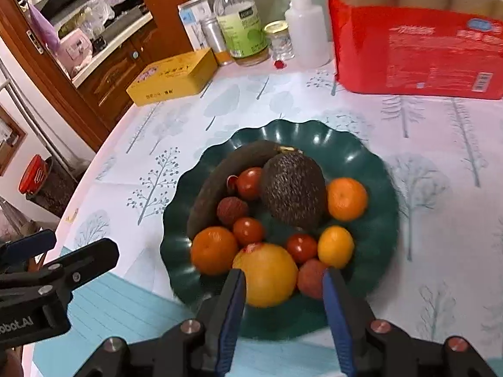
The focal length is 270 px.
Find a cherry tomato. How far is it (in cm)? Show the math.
Location: (248, 230)
Opposite edges: (234, 234), (263, 226)
Apparent size = √((263 - 234)² + (234 - 226)²) = 30 px
True size ≈ 2.8 cm
Depth = focal length · true size / apparent size = 270 · 2.8 / 30 = 25.2 cm
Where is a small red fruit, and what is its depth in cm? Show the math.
Location: (248, 181)
Opposite edges: (247, 200), (250, 167)
Apparent size = √((250 - 247)² + (200 - 167)²) = 33 px
True size ≈ 3.3 cm
Depth = focal length · true size / apparent size = 270 · 3.3 / 33 = 27.0 cm
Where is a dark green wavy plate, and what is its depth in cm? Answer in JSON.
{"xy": [339, 154], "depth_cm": 27.8}
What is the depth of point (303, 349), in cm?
20.4
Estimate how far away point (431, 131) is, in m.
0.29
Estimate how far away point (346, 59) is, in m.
0.30
